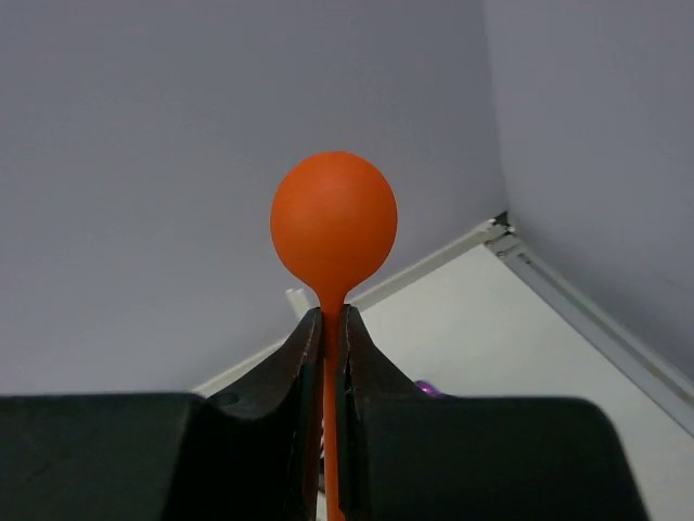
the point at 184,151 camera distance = 423 mm
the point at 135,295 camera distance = 501 mm
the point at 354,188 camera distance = 130 mm
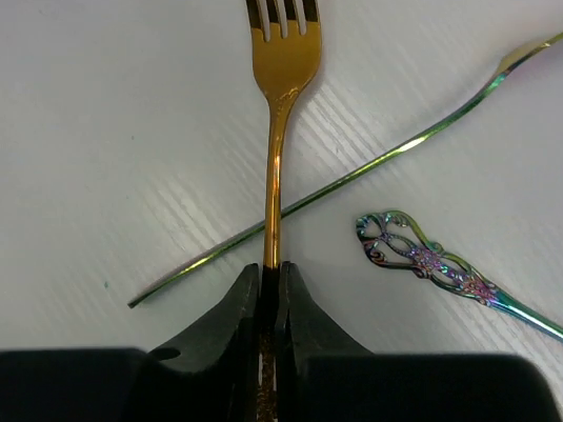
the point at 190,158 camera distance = 155 mm
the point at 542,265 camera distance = 136 mm
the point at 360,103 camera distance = 145 mm
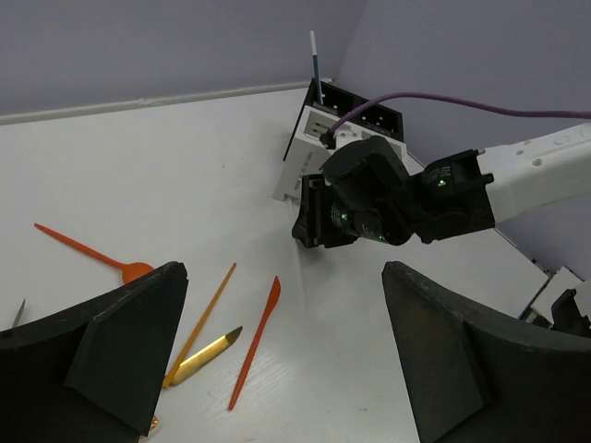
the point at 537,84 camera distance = 680 mm
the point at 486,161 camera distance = 351 mm
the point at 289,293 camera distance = 506 mm
